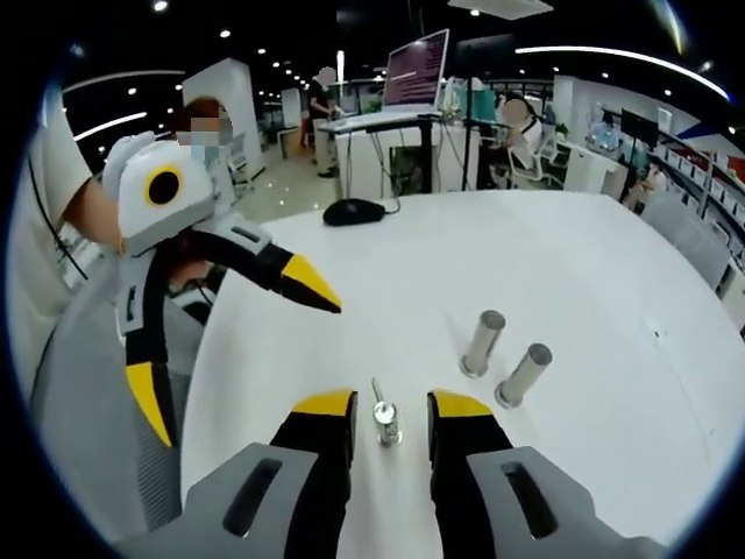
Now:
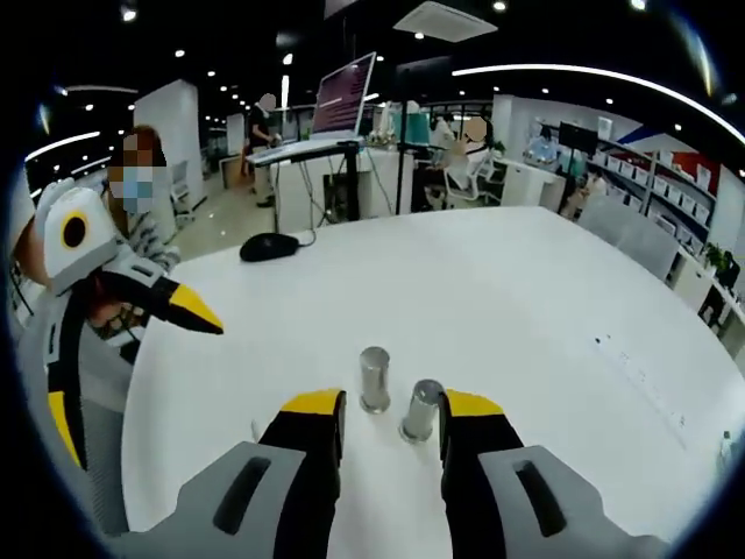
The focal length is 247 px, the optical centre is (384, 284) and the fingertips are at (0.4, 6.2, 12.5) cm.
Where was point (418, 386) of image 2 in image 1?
[531, 349]
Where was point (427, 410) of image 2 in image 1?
[533, 371]
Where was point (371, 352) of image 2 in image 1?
[488, 315]
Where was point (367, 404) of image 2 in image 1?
[467, 368]
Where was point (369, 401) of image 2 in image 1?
[469, 364]
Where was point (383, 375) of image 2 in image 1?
[496, 337]
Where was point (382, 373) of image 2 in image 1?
[496, 334]
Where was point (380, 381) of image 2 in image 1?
[491, 343]
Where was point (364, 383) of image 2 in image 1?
[474, 343]
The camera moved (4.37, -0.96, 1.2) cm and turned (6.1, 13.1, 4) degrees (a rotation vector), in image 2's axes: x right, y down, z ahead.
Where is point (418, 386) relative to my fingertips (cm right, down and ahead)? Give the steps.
Match in image 1: (531, 349)
Lens distortion: too large to triangulate
Depth by eye ≈ 13.9 cm
Right of the camera ≈ 2.1 cm
Down from the camera ≈ 6.1 cm
Offset = (right, down, depth) − fingertips = (2.1, 6.1, 13.9) − (0.4, 6.2, 12.5) = (1.7, -0.1, 1.4) cm
Would closing now pinch that exact spot? maybe
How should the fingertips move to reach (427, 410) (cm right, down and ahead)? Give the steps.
Match in image 1: (533, 371)
Lens distortion: too large to triangulate
Depth by eye ≈ 13.3 cm
Right of the camera ≈ 2.6 cm
Down from the camera ≈ 7.6 cm
Offset = (right, down, depth) − fingertips = (2.6, 7.6, 13.3) − (0.4, 6.2, 12.5) = (2.2, 1.4, 0.8) cm
Would closing now pinch that exact spot? maybe
